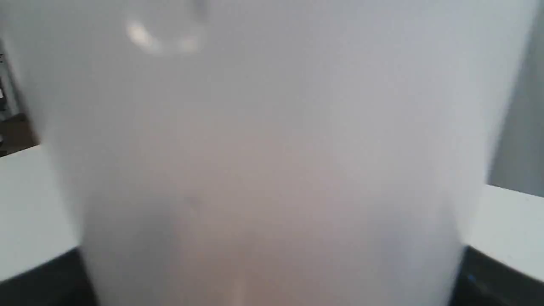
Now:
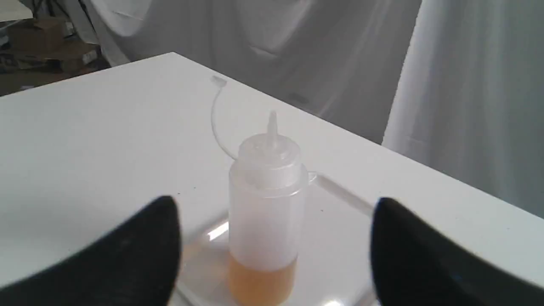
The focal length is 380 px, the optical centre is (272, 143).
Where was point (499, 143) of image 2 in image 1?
out of view
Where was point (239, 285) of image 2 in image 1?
out of view
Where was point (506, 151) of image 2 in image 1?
out of view
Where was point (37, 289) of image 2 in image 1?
on the gripper
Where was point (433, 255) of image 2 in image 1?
on the gripper
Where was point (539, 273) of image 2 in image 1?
out of view
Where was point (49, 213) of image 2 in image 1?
out of view
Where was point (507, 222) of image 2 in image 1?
out of view
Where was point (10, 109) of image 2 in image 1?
out of view
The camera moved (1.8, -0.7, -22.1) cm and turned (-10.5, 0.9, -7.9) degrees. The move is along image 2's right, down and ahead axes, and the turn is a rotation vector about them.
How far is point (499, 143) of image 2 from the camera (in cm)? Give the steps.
Same point in image 1: out of view, so can't triangulate
Depth by eye ≈ 105.2 cm
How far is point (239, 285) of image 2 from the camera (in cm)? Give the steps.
Same point in image 1: out of view, so can't triangulate
Depth by eye ≈ 36.0 cm
